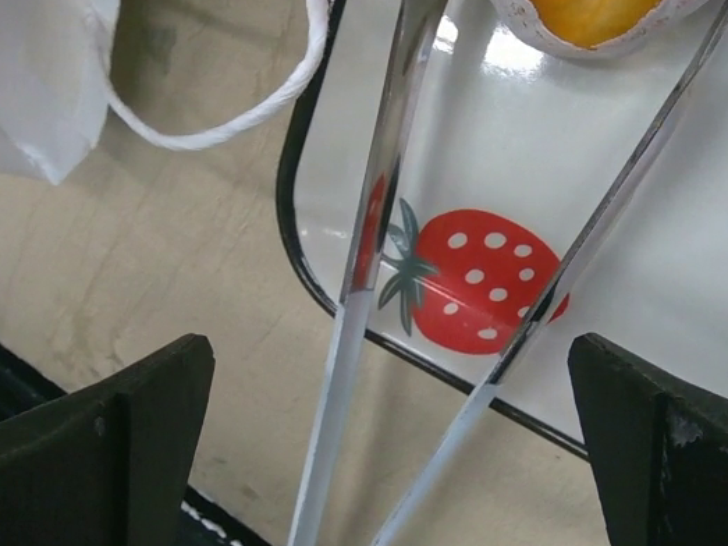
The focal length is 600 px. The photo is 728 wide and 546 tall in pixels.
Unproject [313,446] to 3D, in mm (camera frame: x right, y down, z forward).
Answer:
(-19, 67, 233)

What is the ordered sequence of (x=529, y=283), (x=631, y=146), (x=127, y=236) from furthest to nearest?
1. (x=127, y=236)
2. (x=529, y=283)
3. (x=631, y=146)

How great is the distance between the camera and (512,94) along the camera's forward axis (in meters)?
0.17

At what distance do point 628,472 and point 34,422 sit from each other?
0.10 m

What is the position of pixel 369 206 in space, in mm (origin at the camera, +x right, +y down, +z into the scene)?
(2, -21, 190)

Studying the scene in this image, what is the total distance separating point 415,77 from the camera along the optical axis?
0.18 m

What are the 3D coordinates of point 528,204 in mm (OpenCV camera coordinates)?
(49, -21, 178)

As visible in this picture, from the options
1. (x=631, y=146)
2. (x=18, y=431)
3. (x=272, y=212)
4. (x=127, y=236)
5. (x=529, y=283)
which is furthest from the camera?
(x=127, y=236)

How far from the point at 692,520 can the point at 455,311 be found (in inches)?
4.43

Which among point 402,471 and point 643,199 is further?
point 402,471

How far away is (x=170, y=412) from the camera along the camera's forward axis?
124mm

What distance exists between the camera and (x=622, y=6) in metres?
0.13

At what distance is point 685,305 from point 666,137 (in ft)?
0.15

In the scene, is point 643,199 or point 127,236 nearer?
point 643,199

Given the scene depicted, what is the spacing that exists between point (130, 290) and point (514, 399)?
0.566 feet

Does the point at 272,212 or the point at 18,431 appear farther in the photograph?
the point at 272,212

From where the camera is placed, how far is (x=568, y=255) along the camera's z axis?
0.17 metres

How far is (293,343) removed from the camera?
0.770 feet

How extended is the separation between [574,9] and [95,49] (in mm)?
152

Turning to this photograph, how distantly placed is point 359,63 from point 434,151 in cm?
3.8

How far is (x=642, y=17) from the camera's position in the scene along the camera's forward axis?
135 mm

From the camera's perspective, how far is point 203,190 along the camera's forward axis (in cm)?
23.7

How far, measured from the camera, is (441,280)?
0.20 meters
